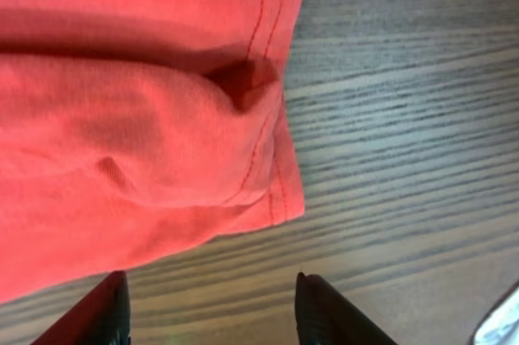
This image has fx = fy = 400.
**whats the distance to the red cloth near 62,139 from the gripper fingers
Use inches.**
Close to 2.4 inches.

